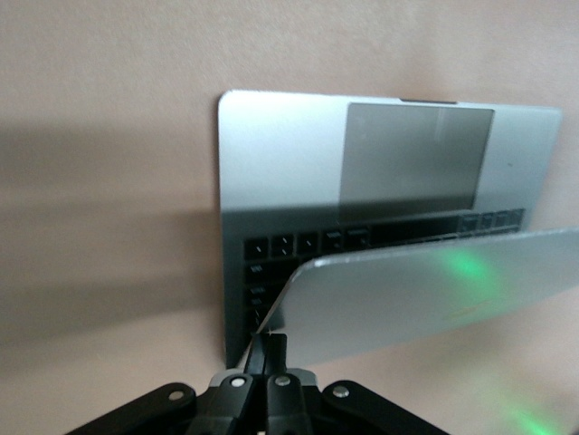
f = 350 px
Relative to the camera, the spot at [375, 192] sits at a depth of 0.26 m.
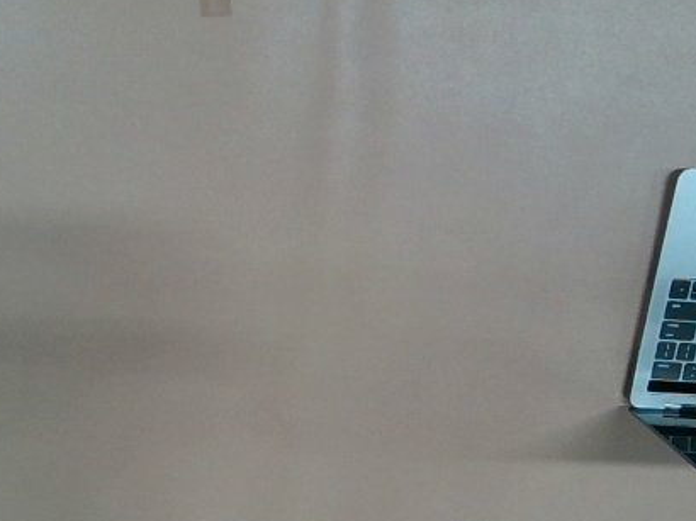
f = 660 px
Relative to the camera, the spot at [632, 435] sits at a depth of 0.60 m.
